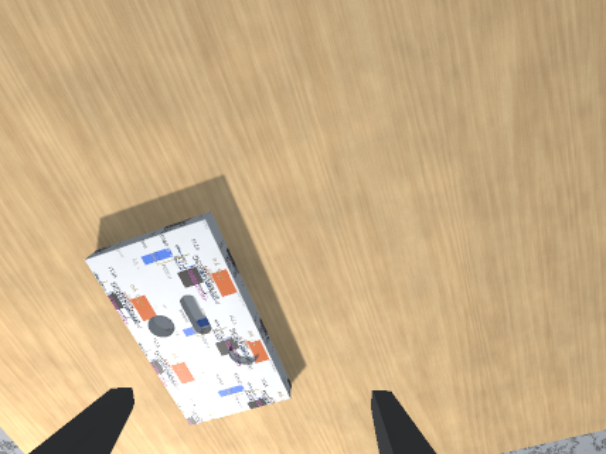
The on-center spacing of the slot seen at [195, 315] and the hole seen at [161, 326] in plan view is 36 mm.
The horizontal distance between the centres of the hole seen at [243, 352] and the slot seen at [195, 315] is 59 mm.
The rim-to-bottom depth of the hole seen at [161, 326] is 13 mm.
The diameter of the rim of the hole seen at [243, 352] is 30 mm.
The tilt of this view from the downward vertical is 20°.
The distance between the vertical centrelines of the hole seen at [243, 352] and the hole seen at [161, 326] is 81 mm.
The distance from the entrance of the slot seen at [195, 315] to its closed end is 9 mm.
